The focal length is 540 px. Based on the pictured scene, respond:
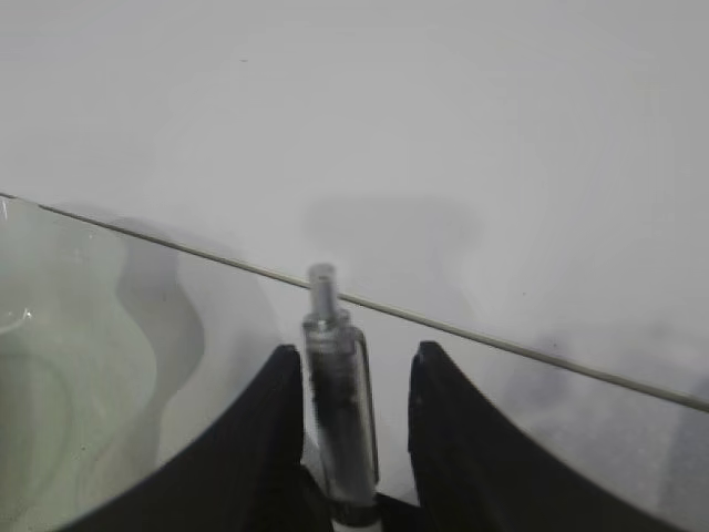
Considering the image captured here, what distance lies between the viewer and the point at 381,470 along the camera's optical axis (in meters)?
0.239

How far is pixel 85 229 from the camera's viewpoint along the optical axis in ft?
0.893

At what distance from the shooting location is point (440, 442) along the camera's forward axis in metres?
0.089

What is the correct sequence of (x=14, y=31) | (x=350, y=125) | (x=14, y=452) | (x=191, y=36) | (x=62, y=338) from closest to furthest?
(x=14, y=452), (x=62, y=338), (x=350, y=125), (x=191, y=36), (x=14, y=31)

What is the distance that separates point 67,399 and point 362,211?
0.183m

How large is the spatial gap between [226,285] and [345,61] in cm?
18.9

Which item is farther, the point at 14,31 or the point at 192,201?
the point at 14,31

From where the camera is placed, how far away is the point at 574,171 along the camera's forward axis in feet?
1.010

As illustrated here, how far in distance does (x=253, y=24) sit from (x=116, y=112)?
0.126 metres

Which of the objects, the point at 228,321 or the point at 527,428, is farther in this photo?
the point at 228,321

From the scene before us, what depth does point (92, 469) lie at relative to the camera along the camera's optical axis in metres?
0.251

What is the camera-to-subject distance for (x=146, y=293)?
309mm

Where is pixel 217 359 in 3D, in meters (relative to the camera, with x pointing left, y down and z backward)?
(0.071, 0.059, -0.279)

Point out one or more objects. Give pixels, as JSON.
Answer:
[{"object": "clear-barrelled pen", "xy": [336, 388]}]

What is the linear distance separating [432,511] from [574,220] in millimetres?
227

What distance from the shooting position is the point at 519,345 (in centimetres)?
25.9

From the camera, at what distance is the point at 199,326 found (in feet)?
0.957

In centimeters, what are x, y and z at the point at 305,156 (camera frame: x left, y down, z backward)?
(3.3, -5.6, -34.7)
